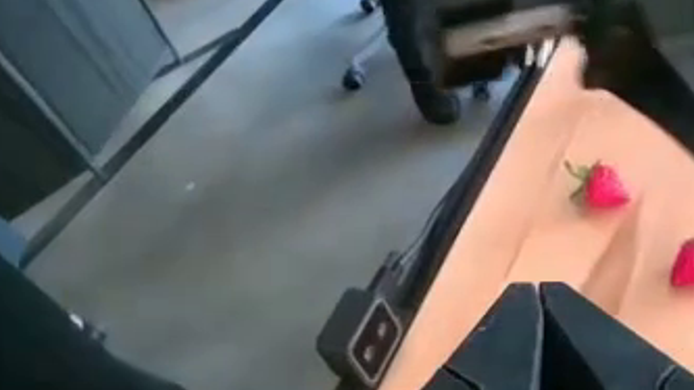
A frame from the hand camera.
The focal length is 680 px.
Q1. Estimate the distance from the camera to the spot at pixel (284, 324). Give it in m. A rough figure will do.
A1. About 1.5 m from the camera.

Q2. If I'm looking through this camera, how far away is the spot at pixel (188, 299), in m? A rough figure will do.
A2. Looks like 1.7 m.

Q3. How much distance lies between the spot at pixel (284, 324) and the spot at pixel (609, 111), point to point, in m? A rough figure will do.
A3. Straight line: 1.1 m.

